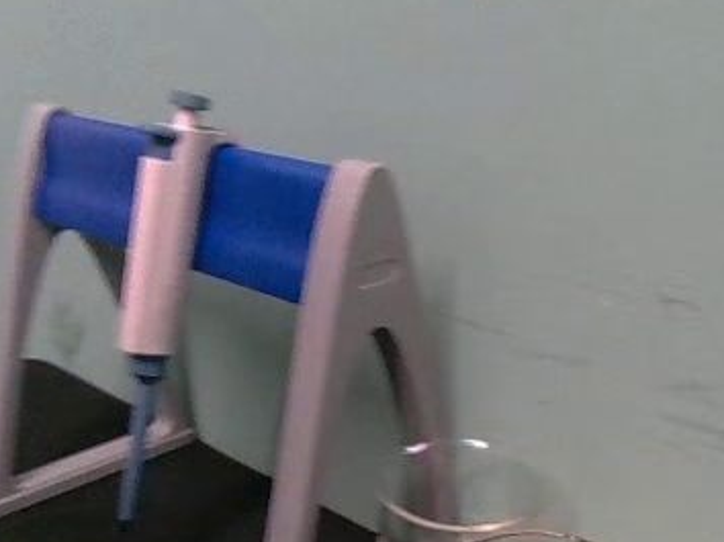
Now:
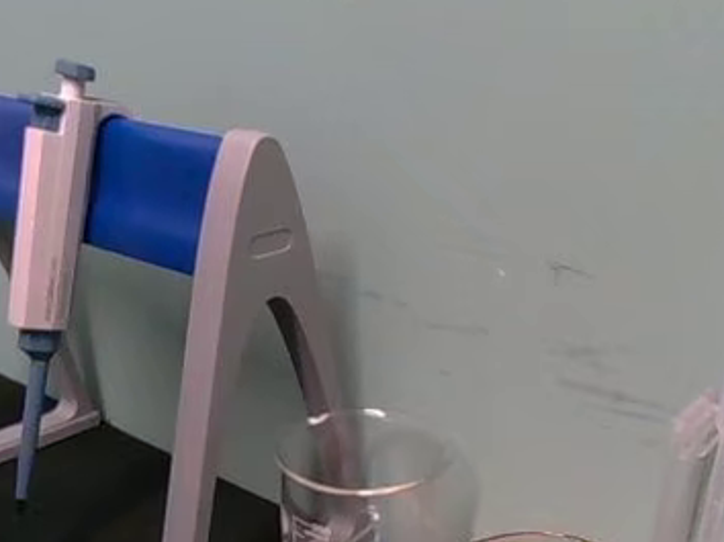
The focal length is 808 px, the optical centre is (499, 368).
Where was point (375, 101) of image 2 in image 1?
[483, 127]
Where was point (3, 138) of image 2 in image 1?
[117, 165]
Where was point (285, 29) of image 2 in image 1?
[393, 55]
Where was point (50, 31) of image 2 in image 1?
[161, 59]
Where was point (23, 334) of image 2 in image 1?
[133, 358]
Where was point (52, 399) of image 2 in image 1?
[151, 417]
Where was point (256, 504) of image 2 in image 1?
[354, 532]
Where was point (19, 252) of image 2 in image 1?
[131, 278]
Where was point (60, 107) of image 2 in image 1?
[174, 136]
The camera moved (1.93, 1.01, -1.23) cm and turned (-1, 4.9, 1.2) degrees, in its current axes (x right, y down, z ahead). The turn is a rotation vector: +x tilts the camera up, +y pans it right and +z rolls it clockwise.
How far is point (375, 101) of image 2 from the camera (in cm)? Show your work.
In image 1: (483, 127)
Lens distortion: small
Without the rotation = (483, 127) rotated by (1, -4.9, -1.2) degrees = (408, 111)
Parallax in x = 408 - 375 = 33 px
Pixels from centre = 408 - 499 = -91 px
Depth = (focal length × move right - pixels from centre × move ahead) / parallax = (808 × 1.93 - (-91) × (-1.23)) / 33 = (1559.44 - 111.93) / 33 = 1447.51 / 33 = 43.9 cm
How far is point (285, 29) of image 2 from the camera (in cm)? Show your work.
In image 1: (393, 55)
Lens distortion: small
Without the rotation = (393, 55) rotated by (1, -4.9, -1.2) degrees = (314, 37)
Parallax in x = 314 - 285 = 29 px
Pixels from centre = 314 - 499 = -185 px
Depth = (focal length × move right - pixels from centre × move ahead) / parallax = (808 × 1.93 - (-185) × (-1.23)) / 29 = (1559.44 - 227.55) / 29 = 1331.89 / 29 = 45.9 cm
